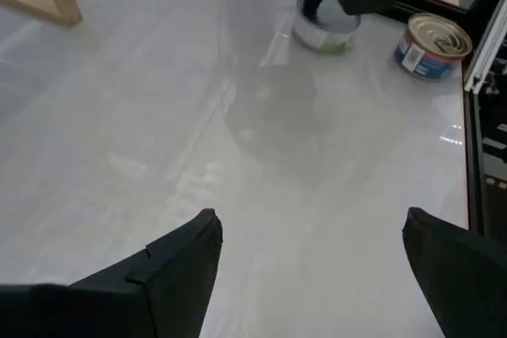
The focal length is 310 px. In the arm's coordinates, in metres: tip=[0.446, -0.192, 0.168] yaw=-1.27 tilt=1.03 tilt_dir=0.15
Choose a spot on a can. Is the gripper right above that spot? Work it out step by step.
Can: at (436, 43)
Spot straight below the gripper: (250, 316)
Error right in the picture ≈ 0.196 m
Error up in the picture ≈ 0.302 m
Picture right, in the arm's axes = (cos(yaw), sin(yaw)) = (cos(-1.27), sin(-1.27)) = (0.296, -0.955)
Picture up, in the arm's axes = (-sin(yaw), cos(yaw)) = (0.955, 0.296)
Move = error right * picture right + error up * picture up = 0.196 * (0.296, -0.955) + 0.302 * (0.955, 0.296) = (0.346, -0.098) m
New position = tip + move = (0.446, -0.192) + (0.346, -0.098) = (0.792, -0.290) m
Length of the move = sqrt(0.346^2 + (-0.098)^2) = 0.360 m
Lined up (within 0.02 m)? 0.360 >= 0.02, so no
